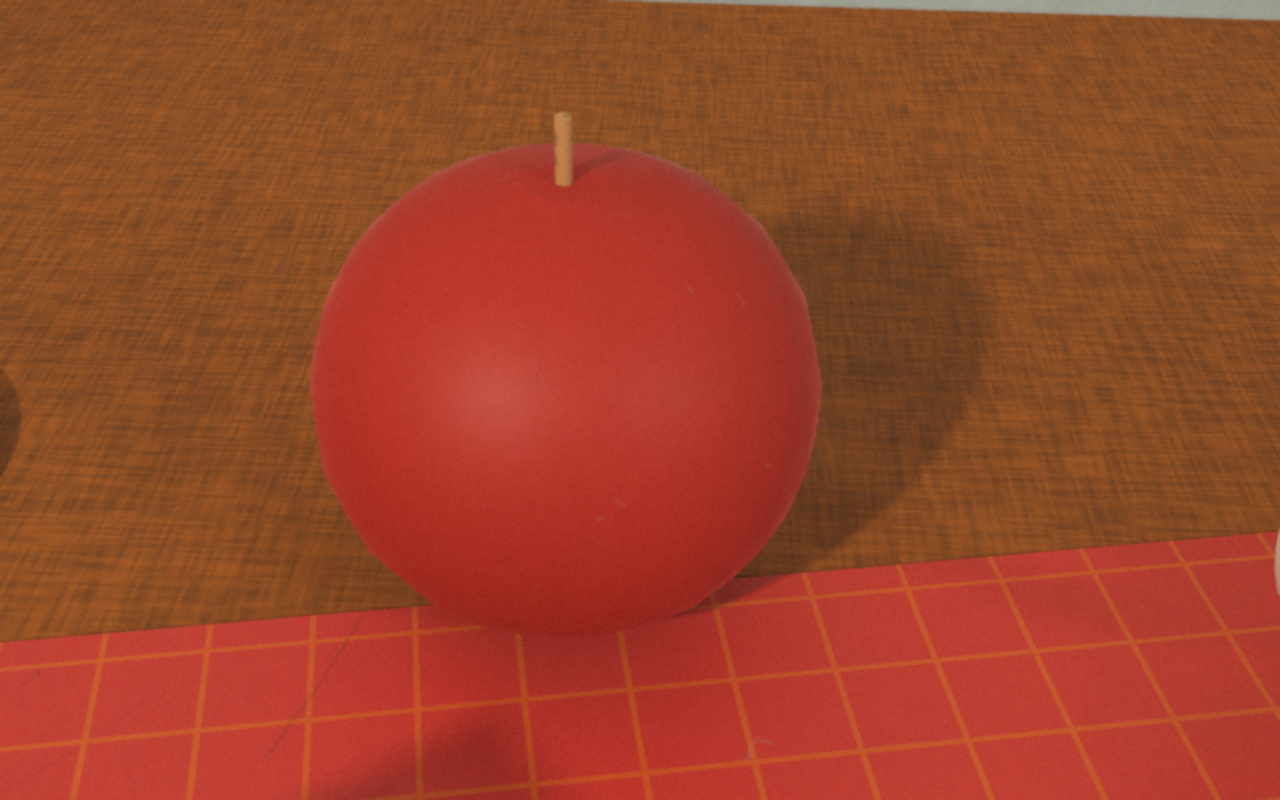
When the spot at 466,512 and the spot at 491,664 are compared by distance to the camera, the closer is the spot at 466,512.
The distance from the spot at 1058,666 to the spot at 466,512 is 10.1cm.
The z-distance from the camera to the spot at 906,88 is 41.1cm.
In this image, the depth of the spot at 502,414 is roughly 19.6cm.
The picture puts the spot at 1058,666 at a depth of 23.8cm.
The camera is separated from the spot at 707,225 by 21.3cm.
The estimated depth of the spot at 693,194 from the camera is 21.8cm.
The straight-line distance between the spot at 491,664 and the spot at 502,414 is 5.7cm.
